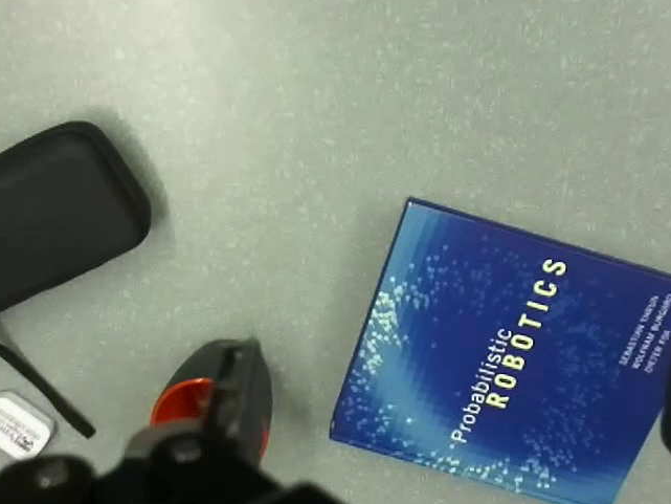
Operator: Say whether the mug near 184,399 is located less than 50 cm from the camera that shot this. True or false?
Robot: false
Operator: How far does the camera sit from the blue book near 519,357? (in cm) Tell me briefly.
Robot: 58.6 cm, roughly.
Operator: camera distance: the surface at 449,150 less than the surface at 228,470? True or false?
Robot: false
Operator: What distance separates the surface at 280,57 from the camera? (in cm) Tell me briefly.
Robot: It's about 55.8 cm away.
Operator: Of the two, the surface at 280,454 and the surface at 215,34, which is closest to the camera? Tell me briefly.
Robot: Going with the surface at 215,34.
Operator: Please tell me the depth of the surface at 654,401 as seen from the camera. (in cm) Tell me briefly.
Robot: It's about 59.6 cm away.
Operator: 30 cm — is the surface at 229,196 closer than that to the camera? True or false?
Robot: false
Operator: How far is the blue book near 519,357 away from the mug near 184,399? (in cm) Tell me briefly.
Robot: Straight line: 26.2 cm.
